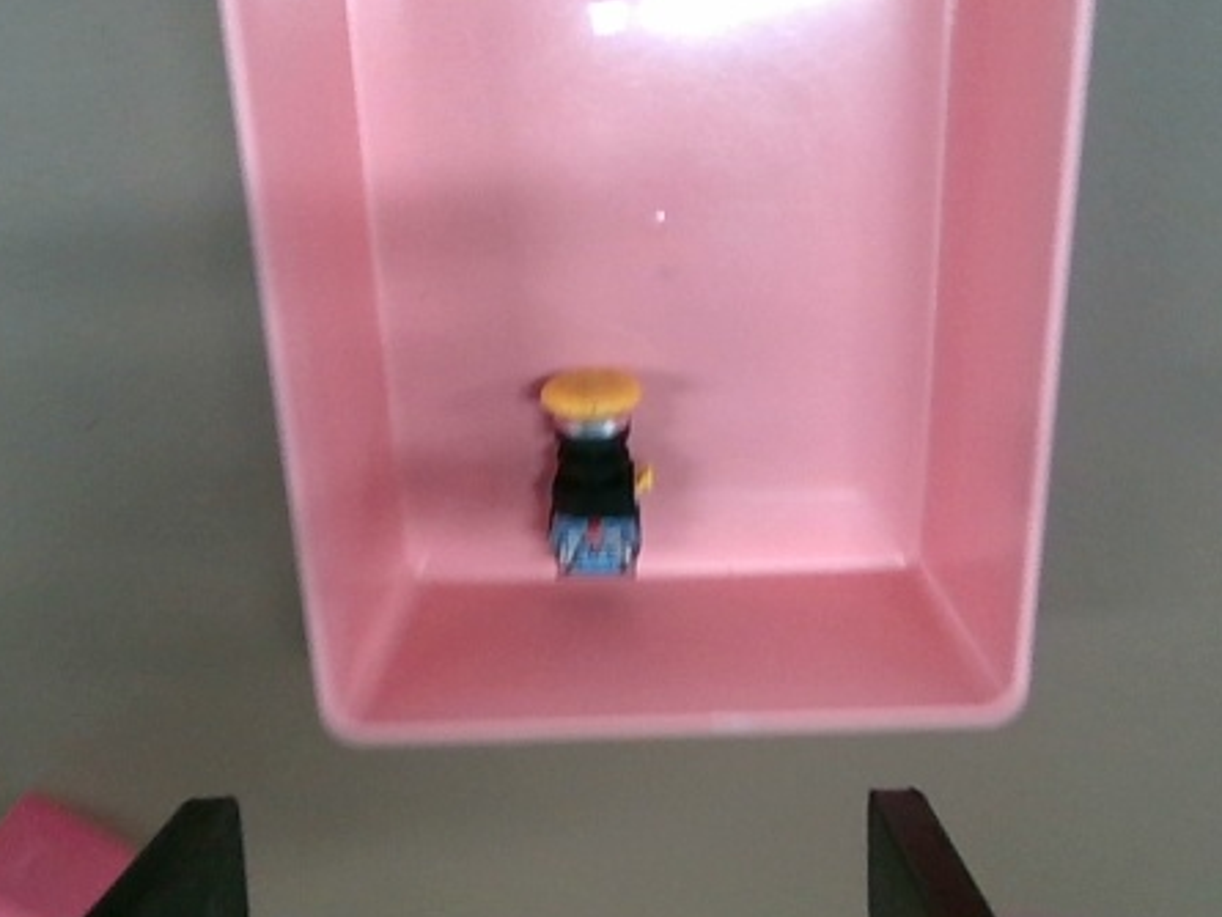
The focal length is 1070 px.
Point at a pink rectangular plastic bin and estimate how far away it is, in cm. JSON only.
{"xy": [665, 70], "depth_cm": 38.7}
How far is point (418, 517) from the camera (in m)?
0.447
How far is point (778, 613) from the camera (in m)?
0.424
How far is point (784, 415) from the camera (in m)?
0.431
